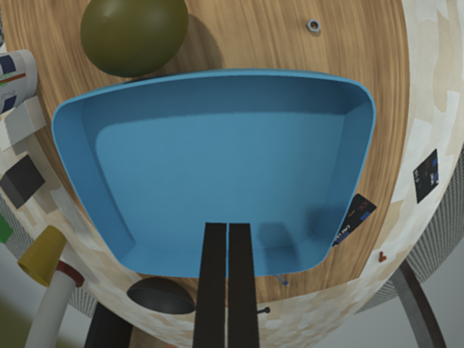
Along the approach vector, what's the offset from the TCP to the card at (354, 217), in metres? 0.085 metres more.
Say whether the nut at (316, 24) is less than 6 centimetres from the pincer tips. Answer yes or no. No
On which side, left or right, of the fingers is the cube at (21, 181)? Left, judging by the image.
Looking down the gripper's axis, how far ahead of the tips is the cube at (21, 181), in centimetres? 4.9 centimetres.
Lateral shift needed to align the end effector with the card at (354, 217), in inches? Just about 6.3 inches to the right.
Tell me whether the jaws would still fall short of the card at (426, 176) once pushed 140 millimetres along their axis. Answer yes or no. No
